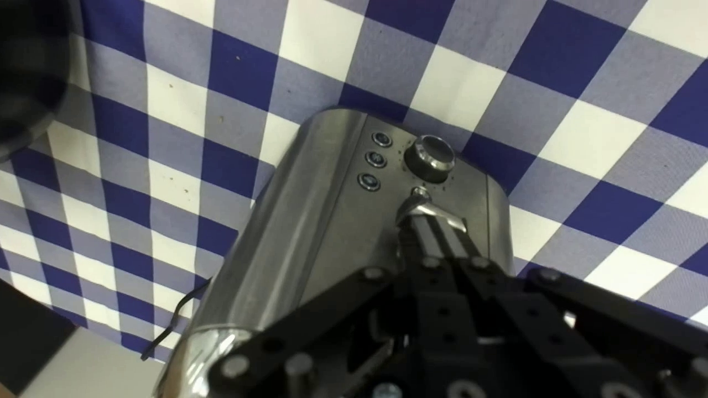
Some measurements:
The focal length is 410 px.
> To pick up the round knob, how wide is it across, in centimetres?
2.5 cm
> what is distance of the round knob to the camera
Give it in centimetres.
20.9 cm
